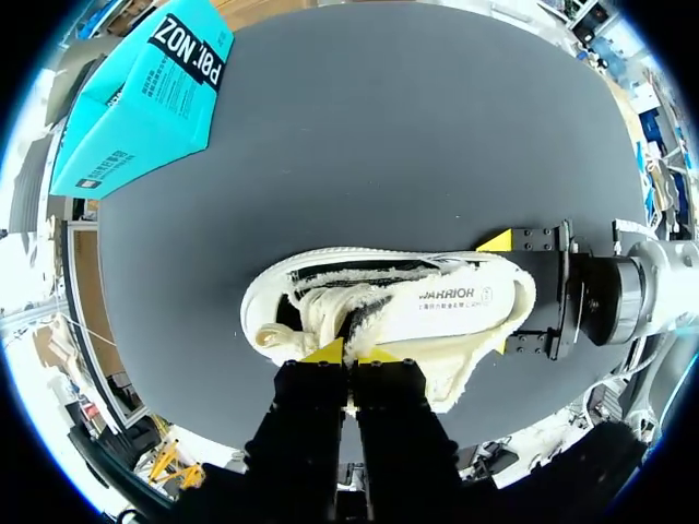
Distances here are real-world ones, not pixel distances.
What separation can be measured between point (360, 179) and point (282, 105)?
0.128 meters

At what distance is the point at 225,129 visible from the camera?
0.215 metres

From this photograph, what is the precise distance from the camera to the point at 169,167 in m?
0.224

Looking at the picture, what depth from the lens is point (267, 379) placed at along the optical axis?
0.755 ft

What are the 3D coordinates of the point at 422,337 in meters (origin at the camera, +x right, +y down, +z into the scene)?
(0.061, 0.070, 0.184)

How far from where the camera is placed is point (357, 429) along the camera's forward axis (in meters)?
0.227

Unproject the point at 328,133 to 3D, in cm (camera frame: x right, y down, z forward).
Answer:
(-2.3, -12.3, 20.7)

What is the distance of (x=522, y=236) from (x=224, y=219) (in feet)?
0.972

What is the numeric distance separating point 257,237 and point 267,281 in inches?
2.35

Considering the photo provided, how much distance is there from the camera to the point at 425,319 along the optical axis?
184mm

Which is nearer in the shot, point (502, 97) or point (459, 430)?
point (502, 97)

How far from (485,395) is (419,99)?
1.158 ft

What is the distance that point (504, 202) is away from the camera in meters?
0.197

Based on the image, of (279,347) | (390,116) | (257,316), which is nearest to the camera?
(279,347)

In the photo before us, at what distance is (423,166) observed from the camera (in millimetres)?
202

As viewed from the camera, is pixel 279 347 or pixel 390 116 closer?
pixel 279 347

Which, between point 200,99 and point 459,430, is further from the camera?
point 459,430

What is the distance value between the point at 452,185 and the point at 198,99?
11.74 inches

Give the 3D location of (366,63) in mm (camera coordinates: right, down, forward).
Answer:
(17, -222, 197)

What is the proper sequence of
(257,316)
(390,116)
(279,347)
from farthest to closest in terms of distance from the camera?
(390,116) → (257,316) → (279,347)

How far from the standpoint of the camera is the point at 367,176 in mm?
207

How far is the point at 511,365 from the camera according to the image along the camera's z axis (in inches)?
8.19

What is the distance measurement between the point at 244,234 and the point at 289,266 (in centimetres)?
7.6
